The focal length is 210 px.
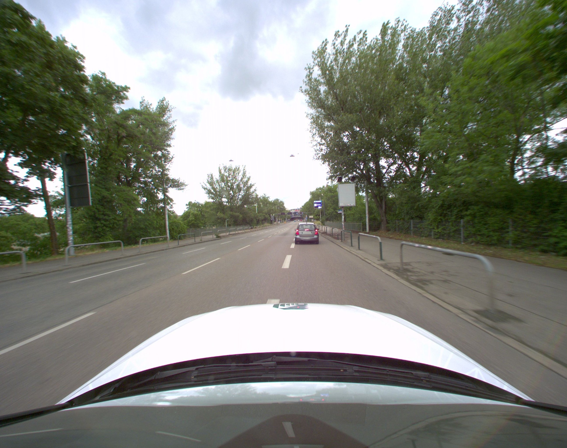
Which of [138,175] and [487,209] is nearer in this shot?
[487,209]

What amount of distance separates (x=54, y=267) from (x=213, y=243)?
10.9m

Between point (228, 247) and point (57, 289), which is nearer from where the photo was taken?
point (57, 289)

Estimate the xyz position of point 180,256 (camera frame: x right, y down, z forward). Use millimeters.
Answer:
(-5535, 1739, 10949)

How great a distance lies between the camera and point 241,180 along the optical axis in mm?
56692

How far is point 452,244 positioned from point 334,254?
574 centimetres

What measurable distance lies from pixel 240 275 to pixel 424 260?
630cm

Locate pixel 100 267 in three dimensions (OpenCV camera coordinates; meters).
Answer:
(-8.01, 1.87, 9.07)

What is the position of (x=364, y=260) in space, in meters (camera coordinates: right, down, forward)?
(3.02, 1.45, 8.27)

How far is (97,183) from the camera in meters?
16.5

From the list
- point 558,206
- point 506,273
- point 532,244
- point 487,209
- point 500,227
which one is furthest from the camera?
point 487,209

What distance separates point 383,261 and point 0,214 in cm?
1575

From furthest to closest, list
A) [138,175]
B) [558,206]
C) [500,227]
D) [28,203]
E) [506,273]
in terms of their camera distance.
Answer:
[138,175]
[28,203]
[500,227]
[558,206]
[506,273]

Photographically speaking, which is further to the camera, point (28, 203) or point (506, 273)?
point (28, 203)

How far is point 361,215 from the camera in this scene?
27246 mm

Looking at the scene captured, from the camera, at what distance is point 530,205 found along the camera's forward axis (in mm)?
7579

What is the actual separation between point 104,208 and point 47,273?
1046 centimetres

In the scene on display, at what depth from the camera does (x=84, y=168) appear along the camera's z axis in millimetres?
12441

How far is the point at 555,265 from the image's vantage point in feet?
18.3

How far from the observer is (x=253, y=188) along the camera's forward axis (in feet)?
215

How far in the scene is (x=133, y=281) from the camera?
601 centimetres

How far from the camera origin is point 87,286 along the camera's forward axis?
5.74 metres

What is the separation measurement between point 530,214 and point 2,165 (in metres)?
20.4
